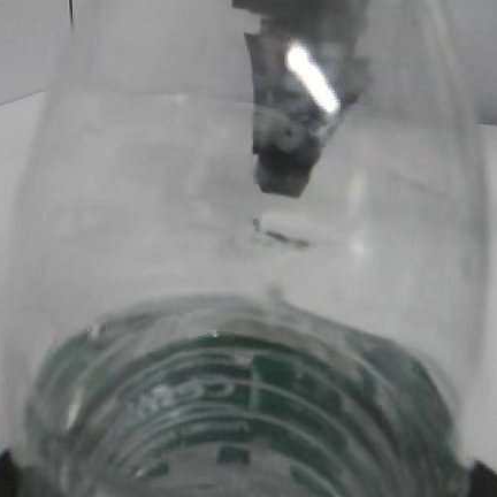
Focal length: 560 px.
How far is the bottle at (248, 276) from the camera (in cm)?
29.6
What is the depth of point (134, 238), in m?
0.330
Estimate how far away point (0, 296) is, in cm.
27.2
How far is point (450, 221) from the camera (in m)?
0.364
